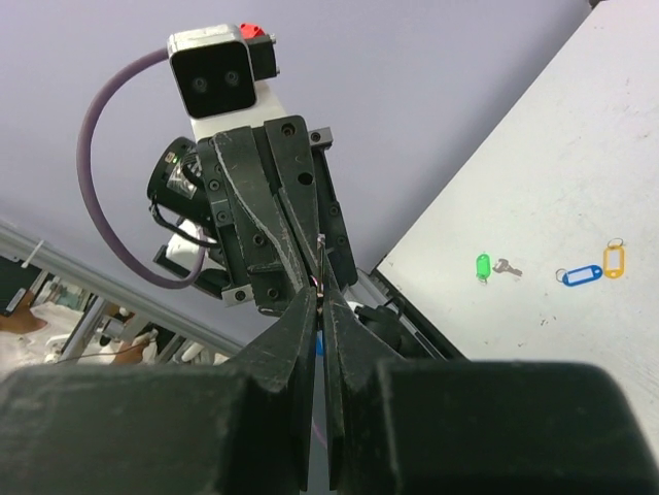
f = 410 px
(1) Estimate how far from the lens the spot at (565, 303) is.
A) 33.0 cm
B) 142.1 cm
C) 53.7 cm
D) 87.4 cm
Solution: C
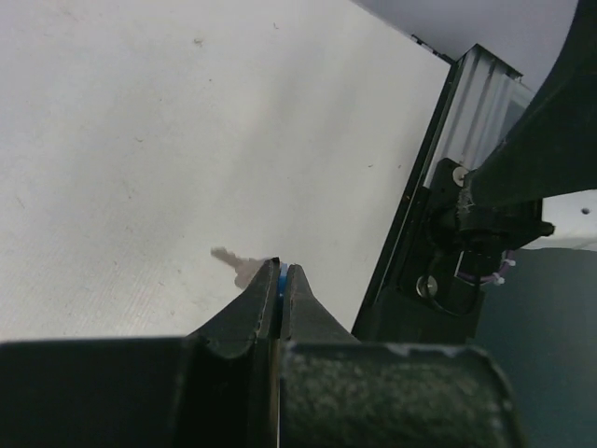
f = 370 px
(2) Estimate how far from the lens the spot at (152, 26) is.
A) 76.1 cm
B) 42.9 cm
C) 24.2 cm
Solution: B
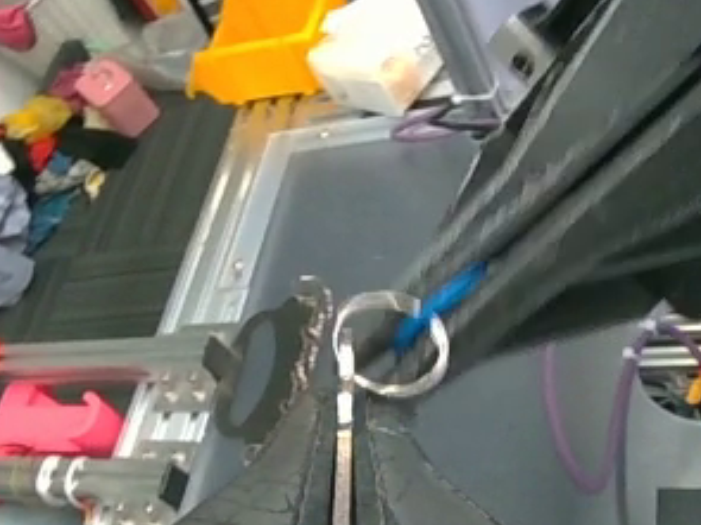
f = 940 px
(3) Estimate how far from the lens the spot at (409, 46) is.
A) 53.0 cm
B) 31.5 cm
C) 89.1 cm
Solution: C
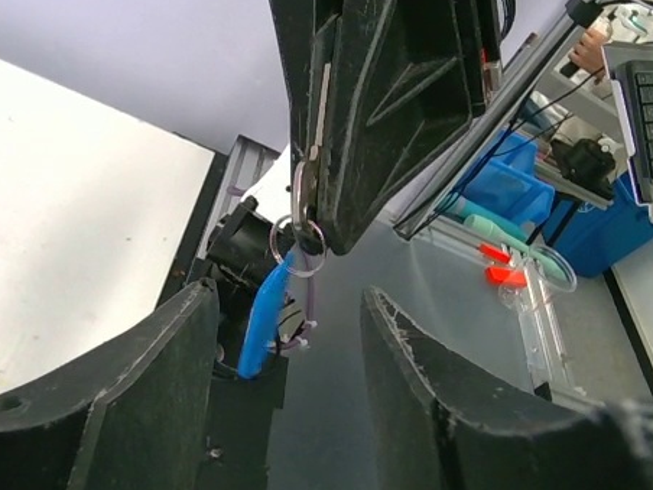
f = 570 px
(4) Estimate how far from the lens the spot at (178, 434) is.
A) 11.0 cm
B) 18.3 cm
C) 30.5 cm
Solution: A
